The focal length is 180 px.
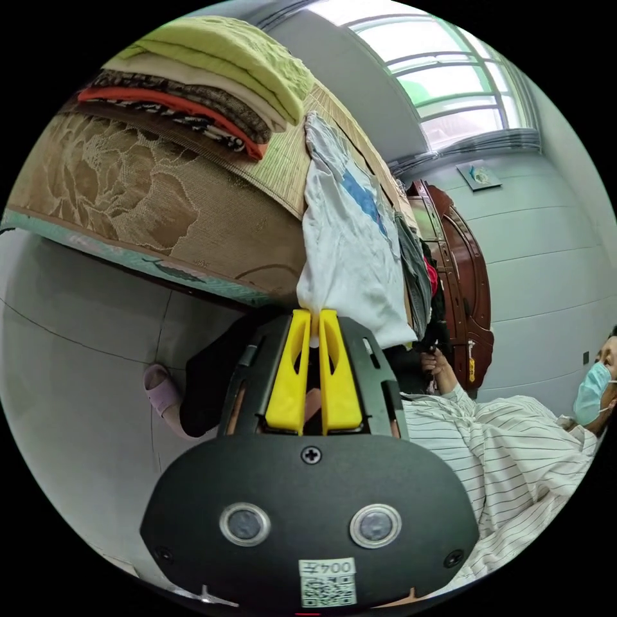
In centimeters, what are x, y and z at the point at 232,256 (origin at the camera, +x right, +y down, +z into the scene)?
(-17.3, -12.9, 37.2)

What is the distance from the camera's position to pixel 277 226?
344mm

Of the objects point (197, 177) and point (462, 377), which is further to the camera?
point (462, 377)

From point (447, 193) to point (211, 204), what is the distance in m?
3.920

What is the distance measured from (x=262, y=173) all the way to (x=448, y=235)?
3020mm

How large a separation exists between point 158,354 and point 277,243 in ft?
2.617

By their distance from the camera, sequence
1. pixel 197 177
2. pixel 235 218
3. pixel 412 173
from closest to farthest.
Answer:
pixel 197 177 → pixel 235 218 → pixel 412 173

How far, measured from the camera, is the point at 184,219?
259 mm

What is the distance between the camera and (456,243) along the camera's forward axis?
6.695 feet

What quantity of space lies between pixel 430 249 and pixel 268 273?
251.7 cm

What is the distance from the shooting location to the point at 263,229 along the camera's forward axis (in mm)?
341

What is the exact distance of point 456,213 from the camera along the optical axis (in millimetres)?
2116

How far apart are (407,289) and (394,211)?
0.734 metres

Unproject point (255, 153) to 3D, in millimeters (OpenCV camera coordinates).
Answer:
(-104, -306, 257)

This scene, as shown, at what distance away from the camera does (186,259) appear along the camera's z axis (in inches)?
13.38

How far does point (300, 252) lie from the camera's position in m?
0.415

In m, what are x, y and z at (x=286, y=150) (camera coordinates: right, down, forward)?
(-0.059, -0.418, 0.351)

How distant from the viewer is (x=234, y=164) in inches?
9.23

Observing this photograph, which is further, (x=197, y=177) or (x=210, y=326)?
(x=210, y=326)

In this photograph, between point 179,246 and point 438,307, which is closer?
point 179,246

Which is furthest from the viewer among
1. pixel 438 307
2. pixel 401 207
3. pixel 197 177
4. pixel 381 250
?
pixel 401 207

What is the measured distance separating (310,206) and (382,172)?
1.886 meters

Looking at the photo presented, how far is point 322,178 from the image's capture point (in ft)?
1.409
